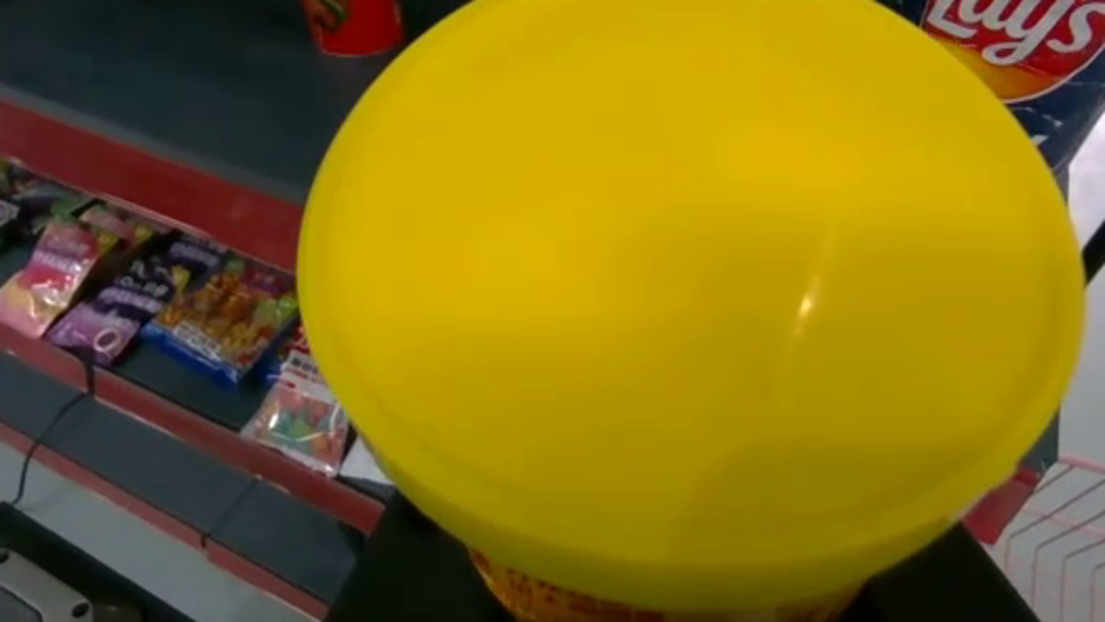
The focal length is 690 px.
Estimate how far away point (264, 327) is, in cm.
82.5
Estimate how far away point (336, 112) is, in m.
0.439
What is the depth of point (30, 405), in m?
1.287
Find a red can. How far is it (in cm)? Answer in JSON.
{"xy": [344, 9], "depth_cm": 45.7}
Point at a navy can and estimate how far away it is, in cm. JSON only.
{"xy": [1047, 30], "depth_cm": 18.1}
